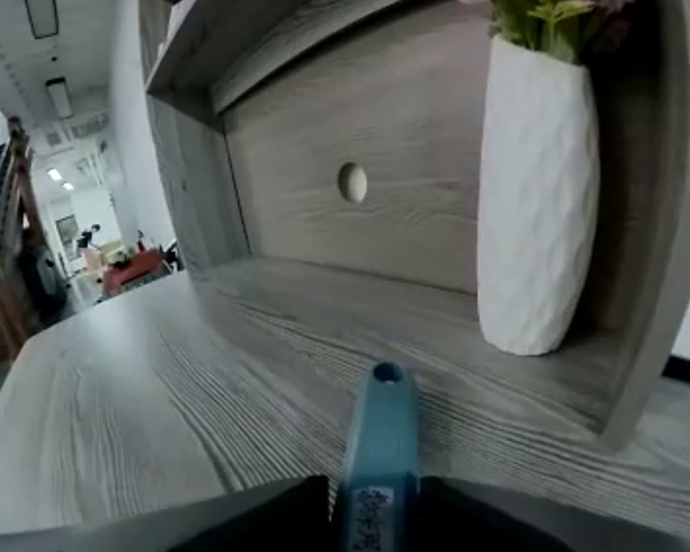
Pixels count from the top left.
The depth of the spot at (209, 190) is 537mm.
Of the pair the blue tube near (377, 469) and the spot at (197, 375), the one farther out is the spot at (197, 375).
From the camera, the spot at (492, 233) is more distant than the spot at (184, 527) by 120mm.
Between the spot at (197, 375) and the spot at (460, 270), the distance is 256mm.
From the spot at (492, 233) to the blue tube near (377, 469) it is 149mm.
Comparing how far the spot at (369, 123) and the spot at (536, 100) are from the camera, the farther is the spot at (369, 123).
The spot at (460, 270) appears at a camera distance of 282mm.
